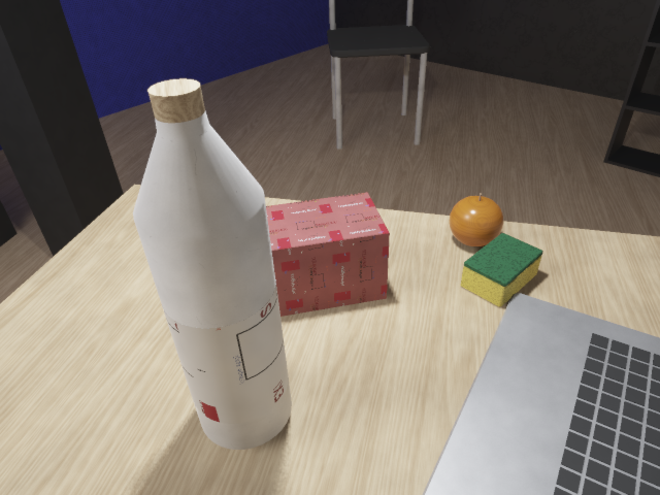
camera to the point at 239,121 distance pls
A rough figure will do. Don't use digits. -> Two hundred seventy-one centimetres
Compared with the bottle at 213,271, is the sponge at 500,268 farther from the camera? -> Yes
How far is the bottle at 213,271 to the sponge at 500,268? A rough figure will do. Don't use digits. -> Thirty-seven centimetres
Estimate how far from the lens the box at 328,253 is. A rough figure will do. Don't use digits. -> Fifty-three centimetres
